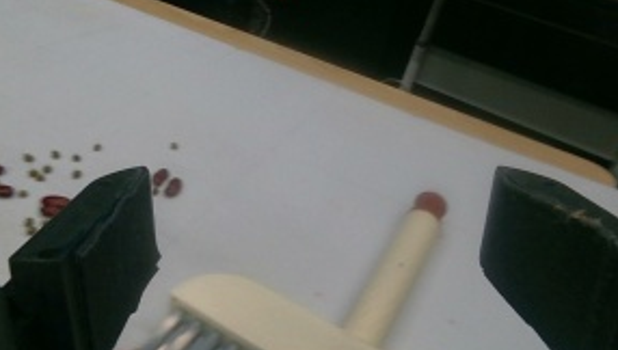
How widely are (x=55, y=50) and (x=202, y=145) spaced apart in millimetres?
188

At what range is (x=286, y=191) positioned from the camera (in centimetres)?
31.7

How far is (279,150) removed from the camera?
0.357 meters

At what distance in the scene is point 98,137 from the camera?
1.044ft

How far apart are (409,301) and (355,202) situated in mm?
85

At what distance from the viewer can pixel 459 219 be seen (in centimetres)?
33.7

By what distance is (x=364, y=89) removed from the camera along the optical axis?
52.9cm

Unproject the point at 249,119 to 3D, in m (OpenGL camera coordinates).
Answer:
(-0.049, 0.045, -0.386)

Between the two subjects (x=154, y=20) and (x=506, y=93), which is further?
(x=506, y=93)

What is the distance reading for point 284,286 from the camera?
0.821 feet

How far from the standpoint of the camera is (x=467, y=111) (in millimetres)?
1732

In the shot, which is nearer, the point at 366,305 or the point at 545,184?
the point at 545,184

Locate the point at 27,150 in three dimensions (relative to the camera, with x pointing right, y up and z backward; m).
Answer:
(-0.180, 0.016, -0.290)

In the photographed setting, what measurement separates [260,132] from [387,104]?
7.49 inches

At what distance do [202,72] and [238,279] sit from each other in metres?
0.258

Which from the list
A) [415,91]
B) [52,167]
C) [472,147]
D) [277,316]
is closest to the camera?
[277,316]

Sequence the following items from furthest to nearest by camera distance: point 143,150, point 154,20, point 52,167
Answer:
point 154,20, point 143,150, point 52,167

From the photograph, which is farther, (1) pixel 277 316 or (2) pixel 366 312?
(2) pixel 366 312

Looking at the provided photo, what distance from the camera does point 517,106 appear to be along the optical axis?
1661mm

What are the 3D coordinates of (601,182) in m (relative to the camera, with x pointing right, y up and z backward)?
(0.286, -0.008, -0.474)

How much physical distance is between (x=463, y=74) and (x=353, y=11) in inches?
18.49

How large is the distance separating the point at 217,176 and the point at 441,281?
0.157m

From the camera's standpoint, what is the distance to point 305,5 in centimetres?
187.7
